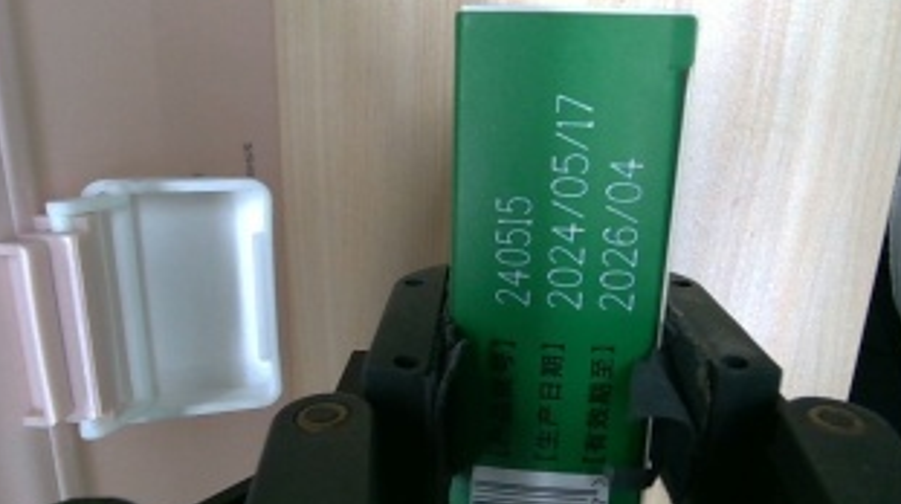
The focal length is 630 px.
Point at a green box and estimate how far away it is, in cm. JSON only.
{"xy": [569, 76], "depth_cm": 7.9}
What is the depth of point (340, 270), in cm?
22.8
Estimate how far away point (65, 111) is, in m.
0.108
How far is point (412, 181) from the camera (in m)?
0.218
